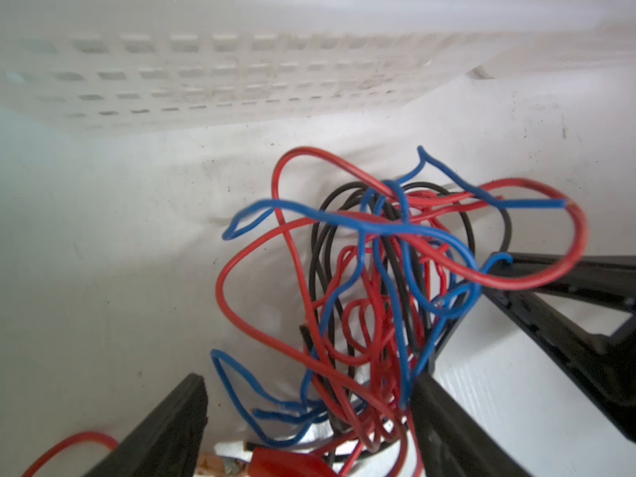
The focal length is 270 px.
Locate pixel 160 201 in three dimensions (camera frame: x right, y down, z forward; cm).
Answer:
(-7.7, -1.7, 12.8)

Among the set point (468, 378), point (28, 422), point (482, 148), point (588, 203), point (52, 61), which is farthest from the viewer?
point (588, 203)

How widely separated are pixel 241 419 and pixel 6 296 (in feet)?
0.364

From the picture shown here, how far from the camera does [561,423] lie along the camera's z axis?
177mm

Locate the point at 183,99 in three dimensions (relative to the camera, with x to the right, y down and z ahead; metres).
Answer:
(-0.050, -0.048, 0.097)

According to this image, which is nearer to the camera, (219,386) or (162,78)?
(162,78)

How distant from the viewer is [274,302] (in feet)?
0.449

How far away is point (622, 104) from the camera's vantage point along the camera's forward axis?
0.853ft

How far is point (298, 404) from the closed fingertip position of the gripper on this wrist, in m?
0.044

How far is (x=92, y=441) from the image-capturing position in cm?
10.7

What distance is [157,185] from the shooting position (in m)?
0.129

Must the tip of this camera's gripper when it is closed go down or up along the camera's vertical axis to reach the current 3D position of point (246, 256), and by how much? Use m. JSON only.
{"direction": "up", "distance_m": 0.042}

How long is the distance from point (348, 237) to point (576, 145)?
0.226 meters

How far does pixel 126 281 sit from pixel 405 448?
139 mm

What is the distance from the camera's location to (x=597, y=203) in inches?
8.84

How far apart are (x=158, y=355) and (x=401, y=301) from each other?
11.0 centimetres

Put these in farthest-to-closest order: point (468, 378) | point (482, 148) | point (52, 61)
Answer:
1. point (482, 148)
2. point (468, 378)
3. point (52, 61)

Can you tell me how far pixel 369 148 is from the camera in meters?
0.167

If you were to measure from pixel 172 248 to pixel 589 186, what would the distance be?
0.313 meters

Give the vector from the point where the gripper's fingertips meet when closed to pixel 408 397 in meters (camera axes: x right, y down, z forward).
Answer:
(0.036, 0.003, 0.003)

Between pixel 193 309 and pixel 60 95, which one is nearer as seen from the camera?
pixel 60 95

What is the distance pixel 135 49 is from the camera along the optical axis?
0.064 meters

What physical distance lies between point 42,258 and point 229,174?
8.7 cm

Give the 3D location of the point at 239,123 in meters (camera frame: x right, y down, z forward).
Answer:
(-0.043, -0.059, 0.144)

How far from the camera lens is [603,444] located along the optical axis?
183 millimetres

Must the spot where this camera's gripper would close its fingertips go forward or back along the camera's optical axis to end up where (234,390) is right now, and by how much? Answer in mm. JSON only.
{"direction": "forward", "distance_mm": 31}

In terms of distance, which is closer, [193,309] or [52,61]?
[52,61]
